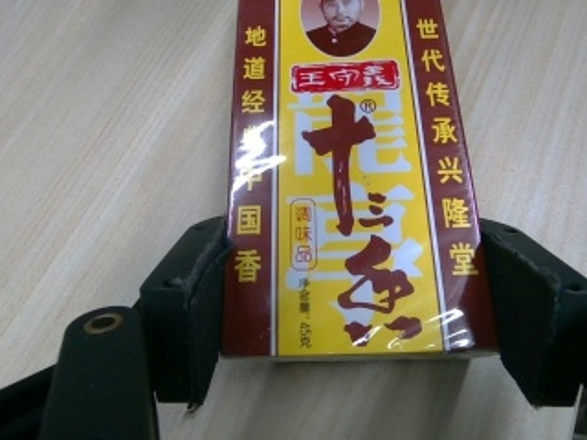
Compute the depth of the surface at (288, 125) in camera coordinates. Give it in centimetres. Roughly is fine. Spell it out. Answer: nine centimetres
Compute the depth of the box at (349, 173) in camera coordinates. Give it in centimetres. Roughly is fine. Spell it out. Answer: eight centimetres
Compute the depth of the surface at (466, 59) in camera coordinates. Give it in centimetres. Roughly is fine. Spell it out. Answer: thirteen centimetres
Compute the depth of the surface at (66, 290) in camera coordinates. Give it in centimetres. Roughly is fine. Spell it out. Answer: twelve centimetres
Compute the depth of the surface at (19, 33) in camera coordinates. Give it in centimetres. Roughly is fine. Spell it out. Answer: sixteen centimetres
